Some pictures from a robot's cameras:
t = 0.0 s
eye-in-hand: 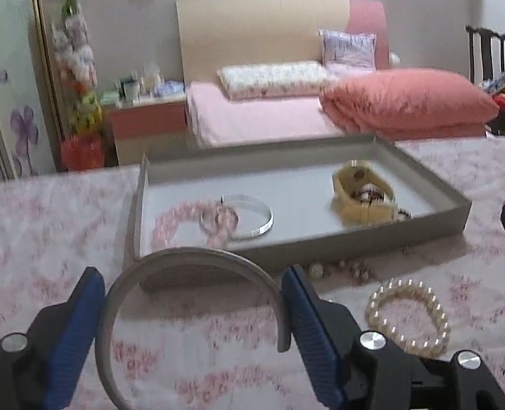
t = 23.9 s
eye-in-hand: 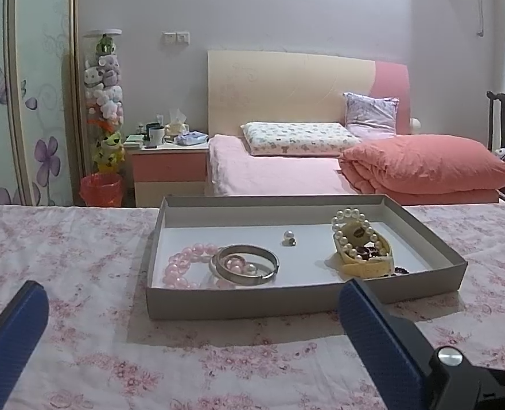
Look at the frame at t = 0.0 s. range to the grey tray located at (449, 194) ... 0.3 m
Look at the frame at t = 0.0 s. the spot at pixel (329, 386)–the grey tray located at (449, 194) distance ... 0.3 m
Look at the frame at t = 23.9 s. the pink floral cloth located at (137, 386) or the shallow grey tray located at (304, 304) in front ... The pink floral cloth
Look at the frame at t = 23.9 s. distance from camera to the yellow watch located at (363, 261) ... 0.3 m
